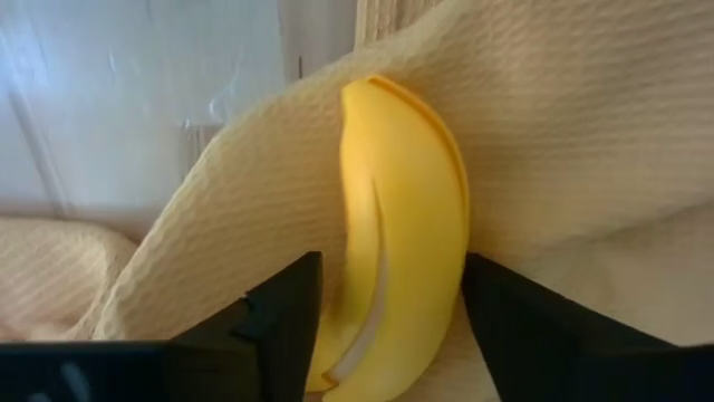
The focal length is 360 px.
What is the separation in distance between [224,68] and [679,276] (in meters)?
0.15

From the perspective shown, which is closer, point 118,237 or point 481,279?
point 481,279

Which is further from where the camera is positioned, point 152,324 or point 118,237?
point 118,237

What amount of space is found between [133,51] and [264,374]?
4.64 inches

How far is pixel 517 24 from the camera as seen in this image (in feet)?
0.28

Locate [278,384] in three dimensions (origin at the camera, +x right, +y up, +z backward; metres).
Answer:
(-0.015, -0.034, -0.068)

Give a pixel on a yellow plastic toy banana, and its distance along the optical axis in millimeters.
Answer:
(403,223), 94 millimeters

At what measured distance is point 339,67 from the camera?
101 millimetres

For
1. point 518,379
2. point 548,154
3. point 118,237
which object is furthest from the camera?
point 118,237

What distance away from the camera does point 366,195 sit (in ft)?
0.30

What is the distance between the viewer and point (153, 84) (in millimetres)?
125

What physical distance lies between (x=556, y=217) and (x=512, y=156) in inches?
0.81

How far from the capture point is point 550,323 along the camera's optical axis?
6.5cm

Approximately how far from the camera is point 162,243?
0.317ft

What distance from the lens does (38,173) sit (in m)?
0.14

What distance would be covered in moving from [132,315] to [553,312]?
0.10 meters

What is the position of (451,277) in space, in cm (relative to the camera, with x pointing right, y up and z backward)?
(2.5, -2.0, -10.0)

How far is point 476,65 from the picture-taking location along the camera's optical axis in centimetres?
9.2
